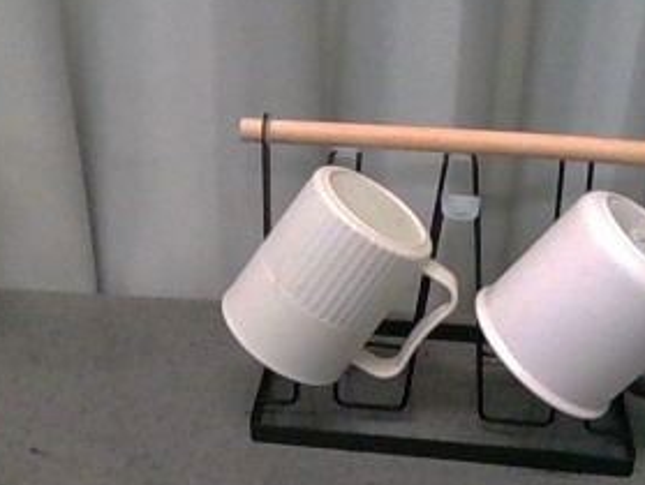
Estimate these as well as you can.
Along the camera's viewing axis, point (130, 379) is 59.7 centimeters out.
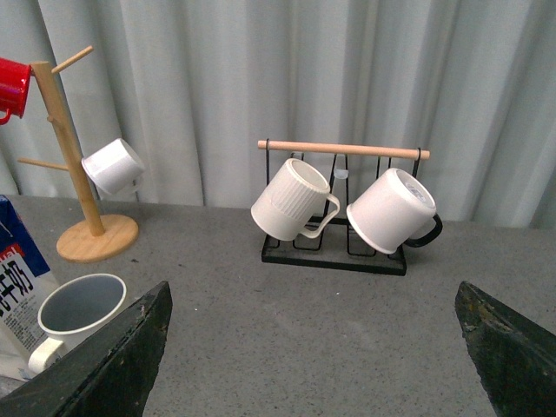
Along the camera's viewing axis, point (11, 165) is 71.8 centimeters out.
